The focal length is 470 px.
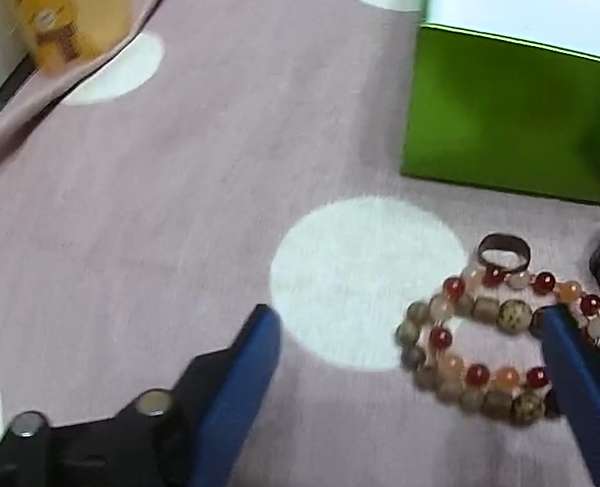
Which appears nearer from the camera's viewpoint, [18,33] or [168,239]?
[168,239]

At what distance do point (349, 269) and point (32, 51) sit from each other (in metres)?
0.230

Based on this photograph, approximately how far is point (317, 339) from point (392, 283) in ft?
0.109

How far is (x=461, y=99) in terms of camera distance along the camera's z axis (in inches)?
5.66

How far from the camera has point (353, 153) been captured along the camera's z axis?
19.5 centimetres

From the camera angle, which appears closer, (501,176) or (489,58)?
(489,58)

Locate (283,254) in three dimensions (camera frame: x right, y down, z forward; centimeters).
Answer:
(-0.6, 0.4, 17.4)

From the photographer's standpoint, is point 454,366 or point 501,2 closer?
point 454,366

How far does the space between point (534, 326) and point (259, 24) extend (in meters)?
0.214

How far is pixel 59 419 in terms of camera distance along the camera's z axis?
0.147m

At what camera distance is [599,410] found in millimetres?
69

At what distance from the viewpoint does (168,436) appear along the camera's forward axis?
77mm

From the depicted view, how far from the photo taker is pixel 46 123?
0.729ft

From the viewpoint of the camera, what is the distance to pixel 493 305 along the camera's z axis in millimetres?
148

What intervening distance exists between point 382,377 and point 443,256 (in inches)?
2.00

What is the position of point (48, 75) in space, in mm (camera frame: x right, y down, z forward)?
(-154, -90, 239)

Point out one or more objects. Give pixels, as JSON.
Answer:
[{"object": "small dark ring", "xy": [503, 253]}]

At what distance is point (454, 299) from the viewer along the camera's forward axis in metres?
0.151
